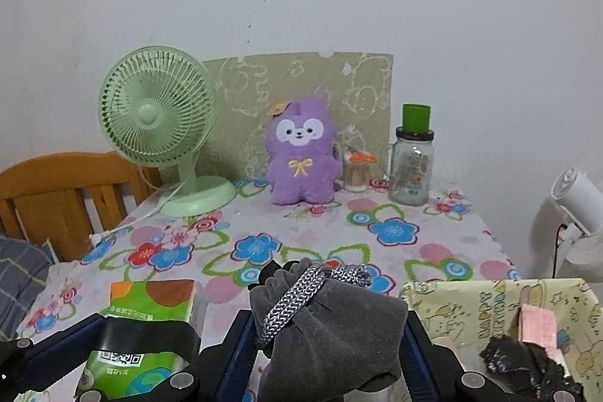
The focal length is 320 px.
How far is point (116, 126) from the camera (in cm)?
44.3
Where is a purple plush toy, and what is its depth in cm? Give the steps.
Location: (304, 169)
Edges: (268, 151), (332, 149)
Size in pixels = √((332 − 268)² + (151 − 149)²) = 64 px
Physical size ≈ 12.3 cm
Distance from the camera = focal length × physical size / size in pixels = 320 × 12.3 / 64 = 61.5 cm
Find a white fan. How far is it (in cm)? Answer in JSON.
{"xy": [600, 228], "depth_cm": 54.2}
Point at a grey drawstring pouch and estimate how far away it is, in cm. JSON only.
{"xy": [336, 346], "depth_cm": 9.7}
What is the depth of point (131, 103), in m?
0.419
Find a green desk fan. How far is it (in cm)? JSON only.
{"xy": [156, 96], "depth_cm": 42.1}
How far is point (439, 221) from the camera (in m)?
0.542
